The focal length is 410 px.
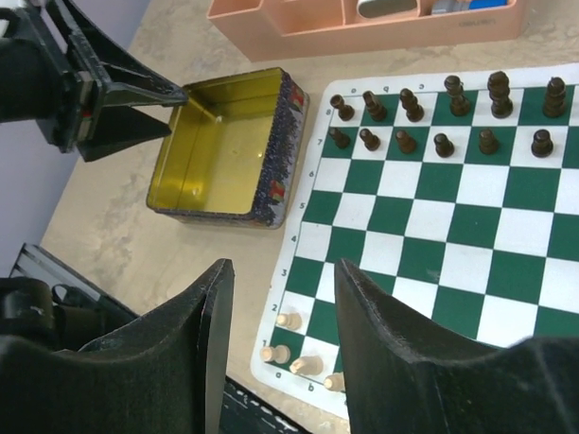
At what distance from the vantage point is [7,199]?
682 mm

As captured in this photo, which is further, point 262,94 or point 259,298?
point 262,94

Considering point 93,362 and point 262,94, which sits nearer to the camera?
point 93,362

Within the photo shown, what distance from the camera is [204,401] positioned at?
93 mm

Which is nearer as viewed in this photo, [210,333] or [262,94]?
[210,333]

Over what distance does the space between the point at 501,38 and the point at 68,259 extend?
0.653 m

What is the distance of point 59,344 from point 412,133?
456 millimetres

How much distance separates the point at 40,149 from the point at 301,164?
1.680 ft

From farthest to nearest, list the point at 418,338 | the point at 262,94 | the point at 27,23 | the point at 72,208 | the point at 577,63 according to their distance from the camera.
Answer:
the point at 72,208 > the point at 262,94 > the point at 577,63 > the point at 27,23 > the point at 418,338

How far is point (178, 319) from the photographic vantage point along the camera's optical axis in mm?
89

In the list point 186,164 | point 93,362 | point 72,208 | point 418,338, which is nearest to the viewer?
point 93,362

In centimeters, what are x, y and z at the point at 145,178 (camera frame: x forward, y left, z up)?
(60.3, 21.2, 5.7)

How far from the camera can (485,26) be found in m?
0.374

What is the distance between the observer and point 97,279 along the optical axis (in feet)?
1.949

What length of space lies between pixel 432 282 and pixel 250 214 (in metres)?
0.181

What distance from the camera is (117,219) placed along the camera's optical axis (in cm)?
60.9

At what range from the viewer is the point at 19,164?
0.685m

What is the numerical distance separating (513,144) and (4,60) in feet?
1.271

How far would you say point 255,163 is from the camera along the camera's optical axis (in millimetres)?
493

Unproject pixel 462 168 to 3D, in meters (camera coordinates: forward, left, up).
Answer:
(0.364, -0.152, 0.043)

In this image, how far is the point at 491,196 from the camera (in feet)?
1.128

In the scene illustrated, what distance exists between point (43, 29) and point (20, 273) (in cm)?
56.1

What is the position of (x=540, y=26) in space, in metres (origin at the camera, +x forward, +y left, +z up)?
(0.367, -0.224, 0.170)
